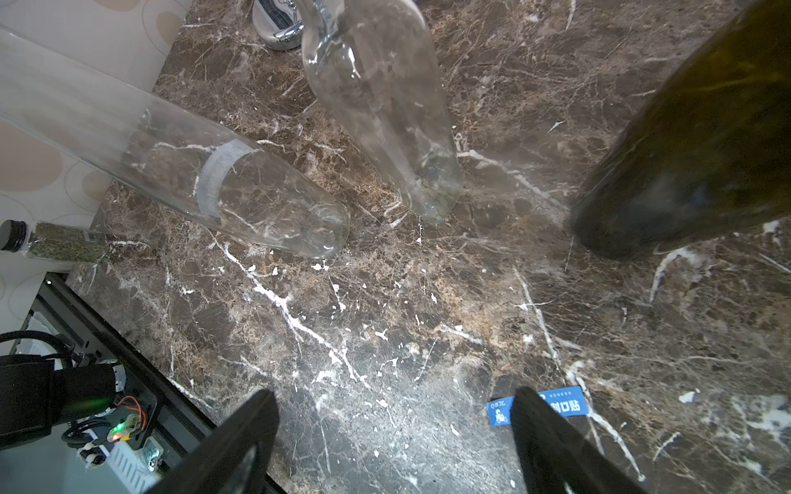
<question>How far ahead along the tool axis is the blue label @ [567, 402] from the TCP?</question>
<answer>9 centimeters</answer>
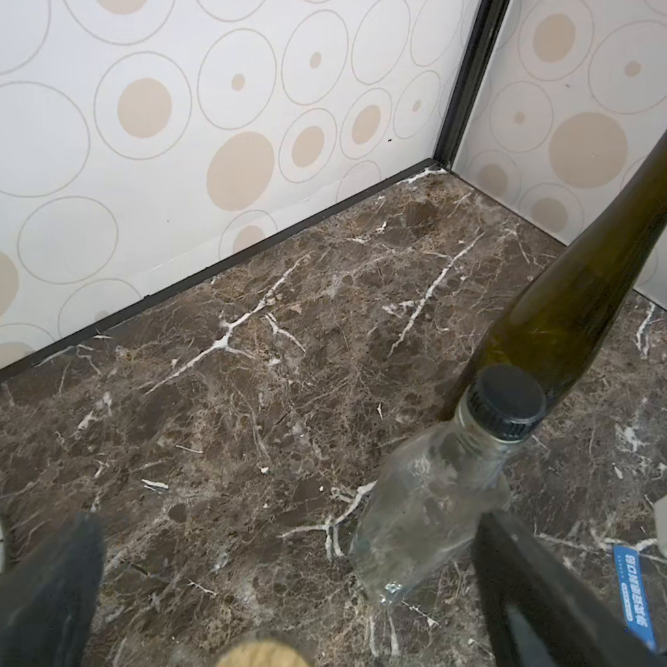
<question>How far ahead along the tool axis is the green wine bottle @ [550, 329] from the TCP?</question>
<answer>21 centimeters</answer>
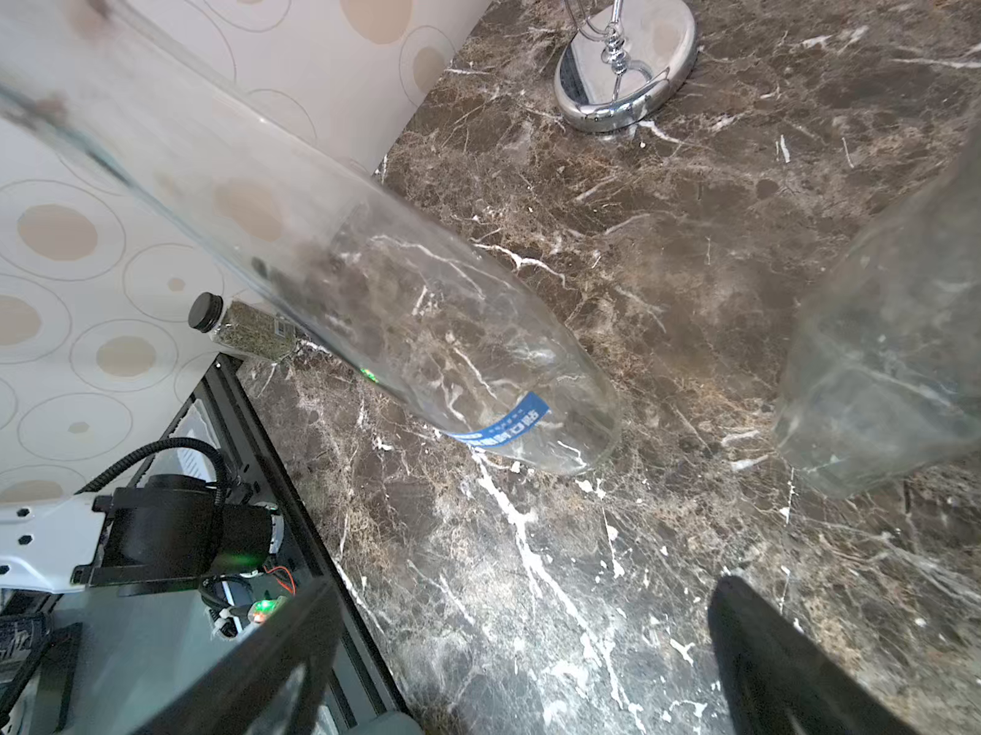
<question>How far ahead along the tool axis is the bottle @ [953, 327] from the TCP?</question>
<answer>2 centimeters</answer>
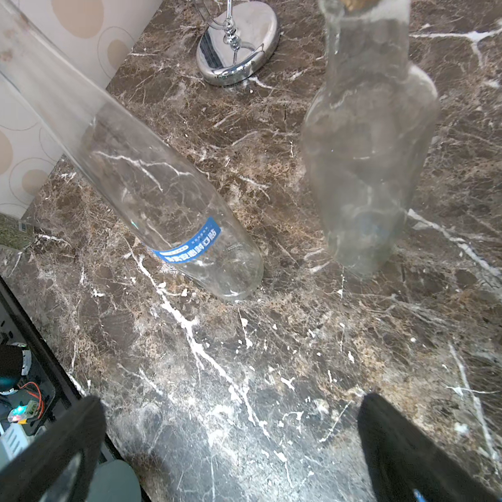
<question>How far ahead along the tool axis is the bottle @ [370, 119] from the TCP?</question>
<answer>7 centimeters</answer>
